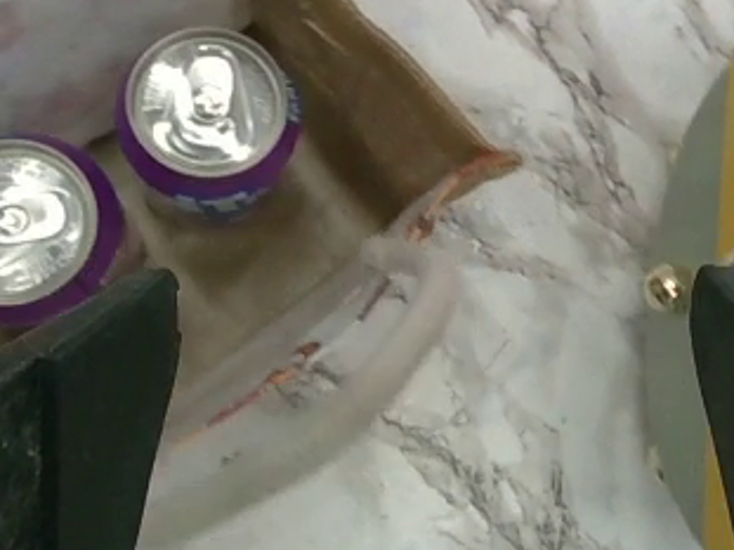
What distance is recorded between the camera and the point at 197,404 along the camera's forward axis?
40.3 cm

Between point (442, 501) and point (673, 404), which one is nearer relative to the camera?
point (673, 404)

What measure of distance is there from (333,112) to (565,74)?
13.5 cm

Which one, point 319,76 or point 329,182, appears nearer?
point 319,76

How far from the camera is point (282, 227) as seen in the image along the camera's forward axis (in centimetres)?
43.8

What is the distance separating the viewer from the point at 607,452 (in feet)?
1.50

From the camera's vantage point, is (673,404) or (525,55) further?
(525,55)

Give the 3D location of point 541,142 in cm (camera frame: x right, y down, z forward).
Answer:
(8.9, -6.7, 46.4)

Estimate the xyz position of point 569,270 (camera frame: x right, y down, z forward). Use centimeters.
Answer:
(10.2, -0.2, 46.1)

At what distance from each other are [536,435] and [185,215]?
0.20 meters

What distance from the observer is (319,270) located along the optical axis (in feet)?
1.44

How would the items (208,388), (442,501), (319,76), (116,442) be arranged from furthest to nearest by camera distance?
(442,501) > (208,388) > (319,76) > (116,442)

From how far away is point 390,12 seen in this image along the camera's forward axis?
0.46 meters

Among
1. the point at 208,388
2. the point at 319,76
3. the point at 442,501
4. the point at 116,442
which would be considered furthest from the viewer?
the point at 442,501

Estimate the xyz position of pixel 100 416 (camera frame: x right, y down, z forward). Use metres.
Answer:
(-0.033, 0.017, 0.123)

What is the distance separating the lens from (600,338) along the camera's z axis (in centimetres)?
46.0

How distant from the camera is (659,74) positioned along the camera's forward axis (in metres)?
0.48

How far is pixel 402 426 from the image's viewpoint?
443mm

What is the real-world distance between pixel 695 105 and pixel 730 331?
38.9 centimetres

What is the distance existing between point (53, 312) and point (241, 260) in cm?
12.4

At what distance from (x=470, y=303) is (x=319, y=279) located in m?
0.07

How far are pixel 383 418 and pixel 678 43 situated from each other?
252 mm

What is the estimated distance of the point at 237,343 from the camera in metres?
0.43
